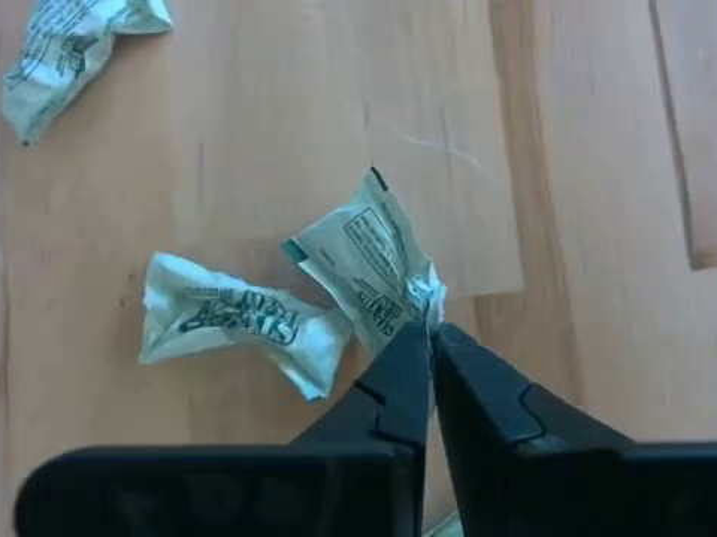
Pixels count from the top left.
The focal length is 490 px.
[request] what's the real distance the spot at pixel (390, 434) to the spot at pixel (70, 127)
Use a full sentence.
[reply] A straight line from the spot at pixel (390, 434) to the spot at pixel (70, 127) would be 12.1cm long.
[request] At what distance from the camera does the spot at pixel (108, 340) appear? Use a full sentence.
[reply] Measured from the camera, the spot at pixel (108, 340) is 12.6cm away.
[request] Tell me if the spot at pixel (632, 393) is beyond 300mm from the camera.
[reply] no
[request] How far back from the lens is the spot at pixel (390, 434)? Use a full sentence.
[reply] Looking through the camera, the spot at pixel (390, 434) is about 6.0cm away.
